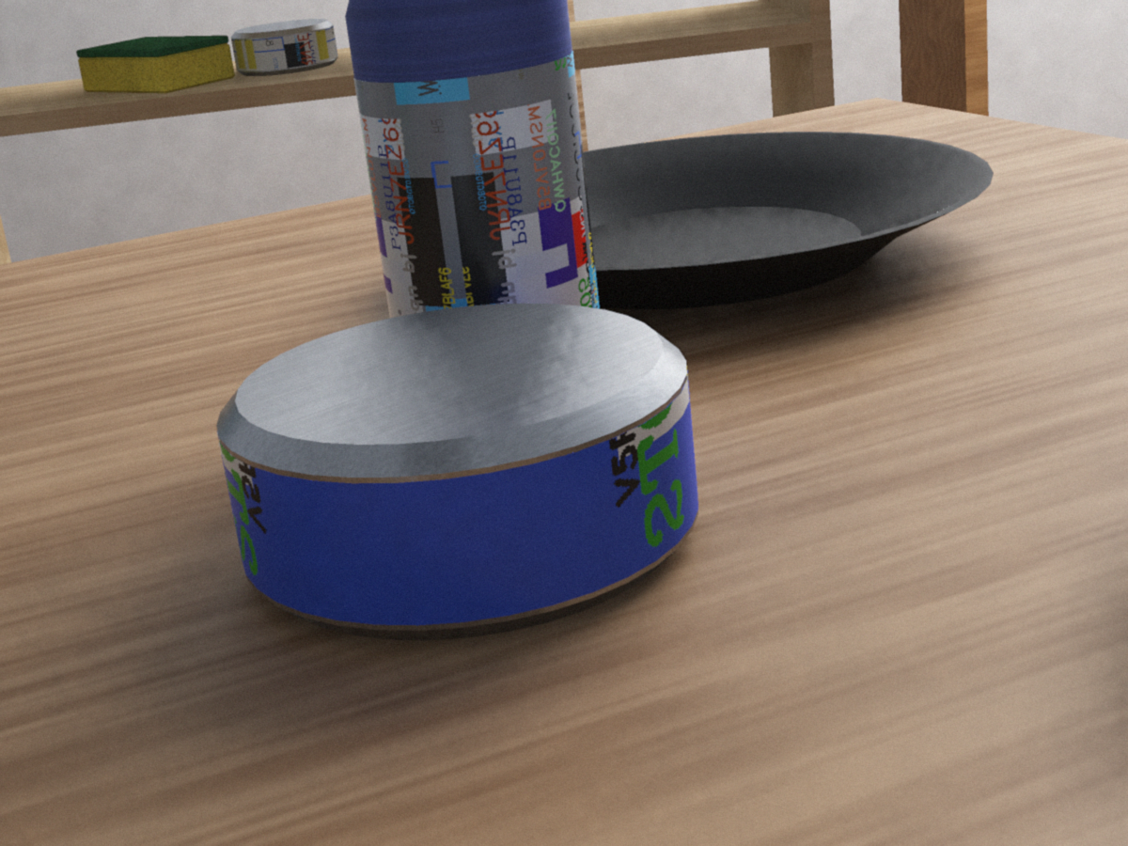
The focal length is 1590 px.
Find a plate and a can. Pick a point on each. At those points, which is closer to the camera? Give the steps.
Plate: at (760, 211), depth ≈ 50.8 cm
Can: at (461, 469), depth ≈ 24.9 cm
Depths: 24.9 < 50.8
Closer: can
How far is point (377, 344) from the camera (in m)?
0.305
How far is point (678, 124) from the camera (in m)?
2.915
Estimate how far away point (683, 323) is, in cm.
41.6
